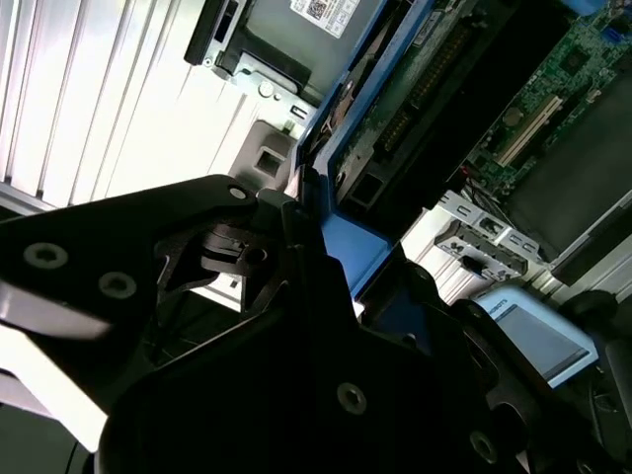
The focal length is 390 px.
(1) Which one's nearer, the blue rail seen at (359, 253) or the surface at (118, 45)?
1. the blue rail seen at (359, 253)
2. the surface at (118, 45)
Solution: 1
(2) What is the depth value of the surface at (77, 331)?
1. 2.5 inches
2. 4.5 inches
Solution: 1
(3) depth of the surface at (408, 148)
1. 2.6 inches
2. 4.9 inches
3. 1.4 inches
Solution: 2
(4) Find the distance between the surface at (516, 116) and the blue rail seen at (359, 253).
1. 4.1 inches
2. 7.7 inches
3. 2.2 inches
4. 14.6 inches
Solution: 4
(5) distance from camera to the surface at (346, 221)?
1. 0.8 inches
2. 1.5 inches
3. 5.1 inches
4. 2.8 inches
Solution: 3
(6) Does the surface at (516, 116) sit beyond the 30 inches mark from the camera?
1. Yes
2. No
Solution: 2
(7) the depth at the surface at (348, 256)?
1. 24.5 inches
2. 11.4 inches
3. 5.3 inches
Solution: 3
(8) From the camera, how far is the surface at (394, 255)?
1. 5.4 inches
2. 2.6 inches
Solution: 1
